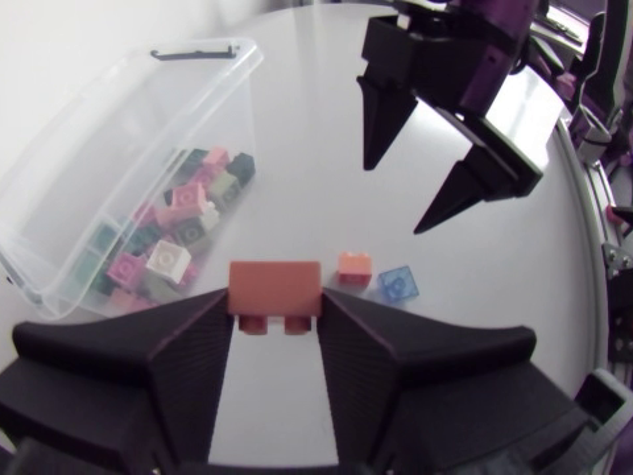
### Quick one: the orange brick at 274,285 or the container at 62,198, which is farther out from the camera? Answer in a sentence.
The container is the farther one.

### Order the surface at 95,248 and the surface at 297,86 by distance to the camera: which is closest? Tell me briefly.
Closer: the surface at 95,248

### In this picture, how far from the camera is the surface at 104,153? Tell me briefly.
27.2 cm from the camera.

### What's the depth of the surface at 326,91 in this frame? Tell me briefly.
47.0 cm or so.

### Tell me which of the surface at 86,253 and the surface at 148,119 sits nearer to the lens. Tell me briefly.
Looks like the surface at 86,253.

